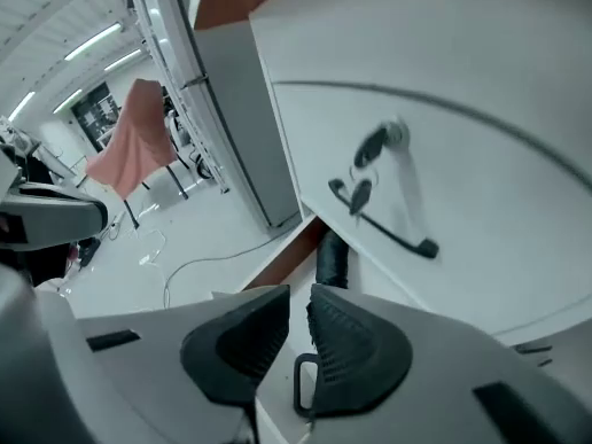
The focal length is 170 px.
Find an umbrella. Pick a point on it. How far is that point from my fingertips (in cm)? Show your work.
Where the fingertips would meet: at (288, 283), depth ~ 10.7 cm
Umbrella: at (333, 259), depth ~ 32.2 cm
Forward = object depth - fingertip depth = 32.2 - 10.7 = 21.5 cm
Right of the fingertips ~ 7.2 cm
Down from the fingertips ~ 5.8 cm
Distance = sqrt(forward**2 + right**2 + down**2) = sqrt(21.5**2 + 7.2**2 + 5.8**2) = 23.4 cm
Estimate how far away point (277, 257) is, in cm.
34.0
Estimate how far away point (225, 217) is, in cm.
101.0
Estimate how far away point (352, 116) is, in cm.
12.0
